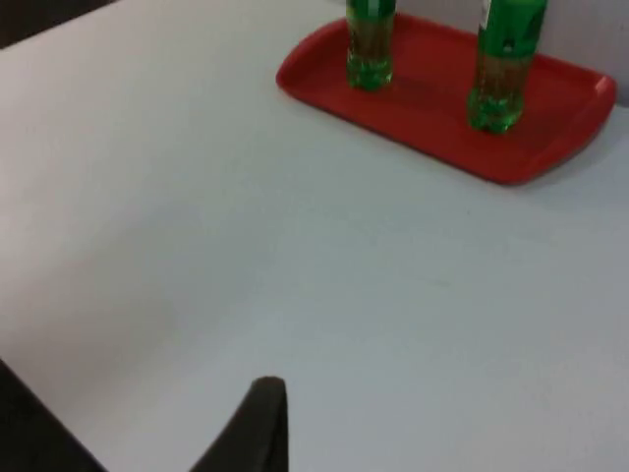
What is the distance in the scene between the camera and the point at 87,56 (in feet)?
2.800

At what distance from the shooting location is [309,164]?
2.153 feet

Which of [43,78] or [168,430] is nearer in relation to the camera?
[168,430]

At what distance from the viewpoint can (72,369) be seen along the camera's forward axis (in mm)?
485

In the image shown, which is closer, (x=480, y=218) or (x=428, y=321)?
(x=428, y=321)

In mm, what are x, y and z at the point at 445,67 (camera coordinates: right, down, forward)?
(170, -239, 775)

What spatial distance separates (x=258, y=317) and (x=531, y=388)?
22.3cm

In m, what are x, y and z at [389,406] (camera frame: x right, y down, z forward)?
(0.057, 0.114, 0.446)

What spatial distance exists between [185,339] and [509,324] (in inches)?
10.54

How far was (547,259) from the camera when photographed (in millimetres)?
542

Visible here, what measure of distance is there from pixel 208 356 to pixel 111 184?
0.263 metres

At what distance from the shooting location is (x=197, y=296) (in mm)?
532

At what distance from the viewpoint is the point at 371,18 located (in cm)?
68.6

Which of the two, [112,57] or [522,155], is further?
[112,57]

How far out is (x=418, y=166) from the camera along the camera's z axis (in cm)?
64.4

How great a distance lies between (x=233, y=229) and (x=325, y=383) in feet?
0.650

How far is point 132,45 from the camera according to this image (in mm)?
868

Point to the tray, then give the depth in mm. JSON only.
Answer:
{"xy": [432, 98], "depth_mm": 728}
